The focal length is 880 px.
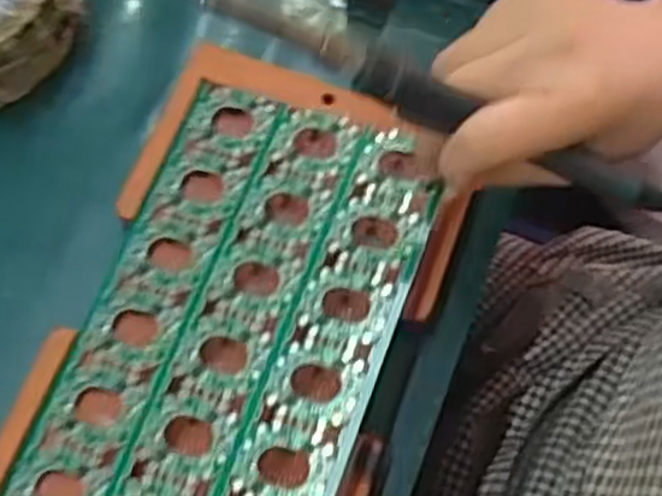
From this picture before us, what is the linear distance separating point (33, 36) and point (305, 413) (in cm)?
20.4

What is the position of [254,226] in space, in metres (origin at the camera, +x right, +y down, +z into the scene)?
(-0.032, -0.009, 0.372)

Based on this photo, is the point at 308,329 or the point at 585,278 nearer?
the point at 308,329

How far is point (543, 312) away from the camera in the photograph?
1.646 feet

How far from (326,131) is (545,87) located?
0.112m

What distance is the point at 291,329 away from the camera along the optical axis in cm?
34.7

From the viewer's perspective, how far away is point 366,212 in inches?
14.49

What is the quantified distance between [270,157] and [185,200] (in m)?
0.041

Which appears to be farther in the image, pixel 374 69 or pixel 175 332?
pixel 175 332

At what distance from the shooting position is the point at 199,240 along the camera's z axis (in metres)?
0.371

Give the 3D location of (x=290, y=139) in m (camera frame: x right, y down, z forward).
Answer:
(-0.017, -0.047, 0.389)

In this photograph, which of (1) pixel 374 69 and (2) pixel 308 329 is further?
(2) pixel 308 329

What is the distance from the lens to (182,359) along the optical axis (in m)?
0.347

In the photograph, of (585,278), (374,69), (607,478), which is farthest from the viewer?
(585,278)

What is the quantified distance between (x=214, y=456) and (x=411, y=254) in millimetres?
111

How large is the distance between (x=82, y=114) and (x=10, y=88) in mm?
32

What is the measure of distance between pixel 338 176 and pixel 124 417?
5.20 inches

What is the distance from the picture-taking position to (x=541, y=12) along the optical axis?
32.3cm

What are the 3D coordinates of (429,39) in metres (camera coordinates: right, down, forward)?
(0.049, -0.103, 0.439)

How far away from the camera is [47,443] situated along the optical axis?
340mm

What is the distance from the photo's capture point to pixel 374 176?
376mm

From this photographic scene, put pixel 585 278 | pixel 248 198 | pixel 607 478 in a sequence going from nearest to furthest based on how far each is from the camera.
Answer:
pixel 607 478
pixel 248 198
pixel 585 278

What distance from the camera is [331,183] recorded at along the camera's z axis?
0.378 metres
